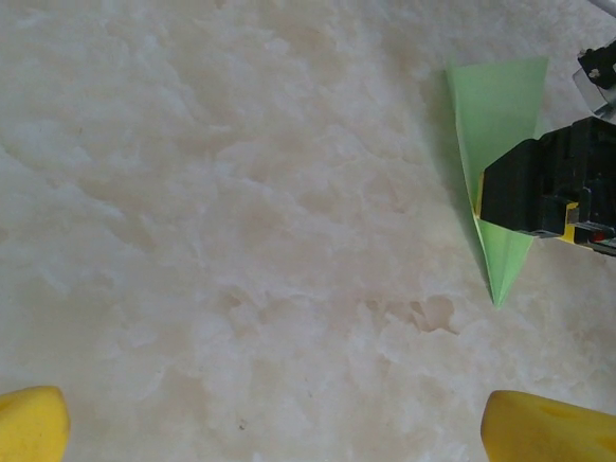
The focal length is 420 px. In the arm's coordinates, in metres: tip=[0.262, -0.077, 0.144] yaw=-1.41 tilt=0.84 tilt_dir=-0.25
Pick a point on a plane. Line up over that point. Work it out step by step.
Plane: at (497, 106)
Spot straight below the gripper: (164, 395)
Offset right in the picture ≈ 0.269 m
Offset up in the picture ≈ 0.245 m
Picture right, in the arm's axes = (cos(yaw), sin(yaw)) = (cos(-1.41), sin(-1.41)) = (0.160, -0.987)
Picture up, in the arm's axes = (-sin(yaw), cos(yaw)) = (0.987, 0.160)
Move = offset right · picture right + offset up · picture up = 0.269 · (0.160, -0.987) + 0.245 · (0.987, 0.160) = (0.285, -0.226) m
Target = tip + move = (0.262, -0.077) + (0.285, -0.226) = (0.547, -0.303) m
Distance to move = √(0.285² + (-0.226)²) = 0.364 m
Lined up before moving (within 0.02 m)? 0.364 ≥ 0.02, so no
